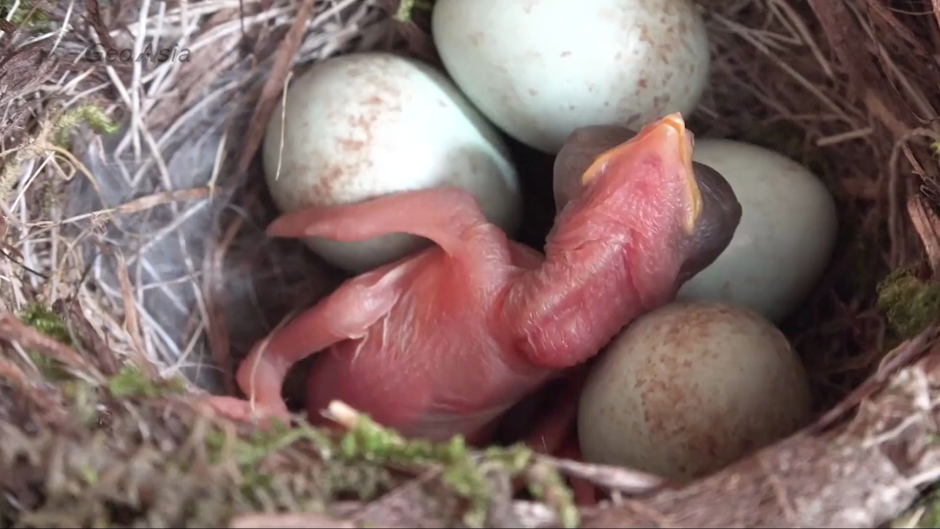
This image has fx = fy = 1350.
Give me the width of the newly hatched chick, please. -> 18 mm.
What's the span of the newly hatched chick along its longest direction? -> 39 mm.
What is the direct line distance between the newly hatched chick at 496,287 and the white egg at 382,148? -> 13 mm.
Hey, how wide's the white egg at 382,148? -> 16 mm.
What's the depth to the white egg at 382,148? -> 96 mm.
